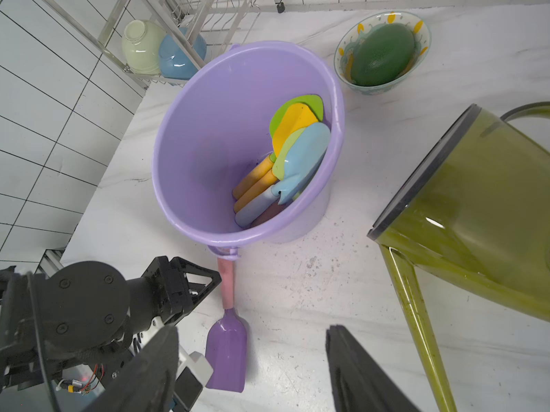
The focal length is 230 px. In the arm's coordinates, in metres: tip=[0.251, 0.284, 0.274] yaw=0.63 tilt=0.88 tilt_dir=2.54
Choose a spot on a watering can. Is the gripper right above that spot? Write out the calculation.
Watering can: pixel (489, 221)
Going straight down, the gripper lands at: (324, 309)
Error right in the image ≈ 0.157 m
Error up in the image ≈ 0.073 m
Image right, in the arm's axes = (cos(yaw), sin(yaw)) = (cos(0.63), sin(0.63)) = (0.808, 0.589)
Image up, in the arm's axes = (-sin(yaw), cos(yaw)) = (-0.589, 0.808)
Move = error right × image right + error up × image up = 0.157 × (0.808, 0.589) + 0.073 × (-0.589, 0.808) = (0.084, 0.151) m
Target = tip + move = (0.251, 0.284) + (0.084, 0.151) = (0.335, 0.435) m
Length of the move = √(0.084² + 0.151²) = 0.173 m
Lined up (within 0.02 m)? 0.173 ≥ 0.02, so no
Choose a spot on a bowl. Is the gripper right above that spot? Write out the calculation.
Bowl: pixel (381, 54)
Going straight down, the gripper lands at: (324, 309)
Error right in the image ≈ 0.114 m
Error up in the image ≈ 0.306 m
Image right, in the arm's axes = (cos(yaw), sin(yaw)) = (cos(0.63), sin(0.63)) = (0.808, 0.589)
Image up, in the arm's axes = (-sin(yaw), cos(yaw)) = (-0.589, 0.808)
Move = error right × image right + error up × image up = 0.114 × (0.808, 0.589) + 0.306 × (-0.589, 0.808) = (-0.088, 0.314) m
Target = tip + move = (0.251, 0.284) + (-0.088, 0.314) = (0.163, 0.598) m
Length of the move = √((-0.088)² + 0.314²) = 0.326 m
Lined up (within 0.02 m)? 0.326 ≥ 0.02, so no
